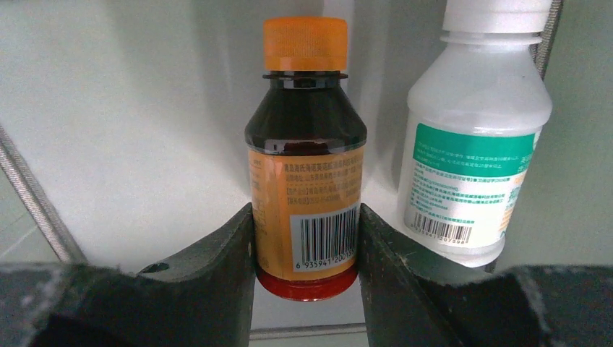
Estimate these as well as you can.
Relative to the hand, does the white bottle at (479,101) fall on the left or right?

Relative to my fingers, the white bottle at (479,101) is on my right.

